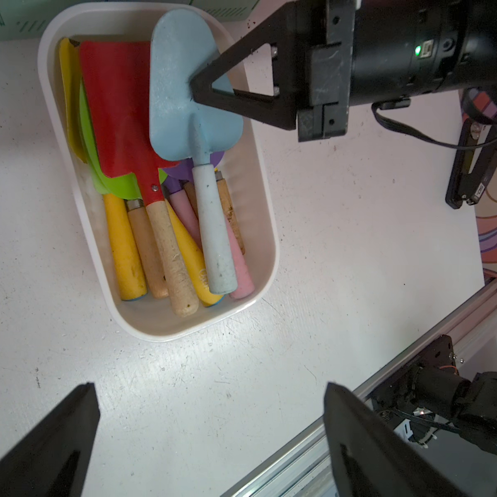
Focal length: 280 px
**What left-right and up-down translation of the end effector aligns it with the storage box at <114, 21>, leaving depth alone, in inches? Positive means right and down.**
[-2.7, -5.2]

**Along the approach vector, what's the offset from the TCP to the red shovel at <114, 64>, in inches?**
7.1

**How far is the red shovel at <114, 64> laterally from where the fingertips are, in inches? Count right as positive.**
-2.8

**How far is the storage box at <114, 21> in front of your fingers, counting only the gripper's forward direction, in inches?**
7.6

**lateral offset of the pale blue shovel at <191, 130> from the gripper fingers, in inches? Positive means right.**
-0.5

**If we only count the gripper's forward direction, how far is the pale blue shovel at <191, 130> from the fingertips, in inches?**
6.6

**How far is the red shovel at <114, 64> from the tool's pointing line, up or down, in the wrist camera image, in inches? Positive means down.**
-4.2

